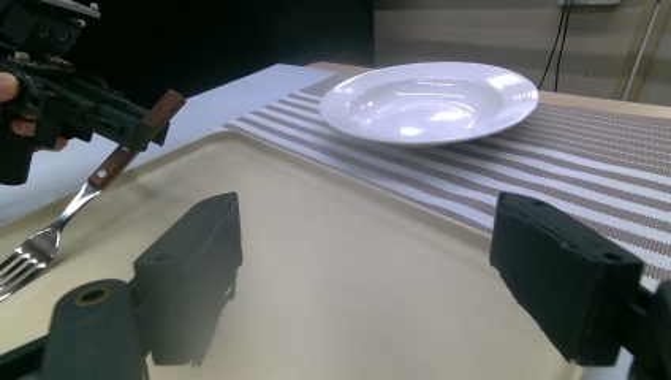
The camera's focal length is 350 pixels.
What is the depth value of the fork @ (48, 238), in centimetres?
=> Around 26.0cm.
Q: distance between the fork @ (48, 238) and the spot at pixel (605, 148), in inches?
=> I get 17.8in.
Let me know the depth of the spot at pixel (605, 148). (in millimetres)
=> The camera is 288mm from the spot at pixel (605, 148).
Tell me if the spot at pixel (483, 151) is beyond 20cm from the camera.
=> yes
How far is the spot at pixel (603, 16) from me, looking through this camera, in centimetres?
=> Approximately 111.9cm.
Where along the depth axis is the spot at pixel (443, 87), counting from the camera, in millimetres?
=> Estimated at 399mm.
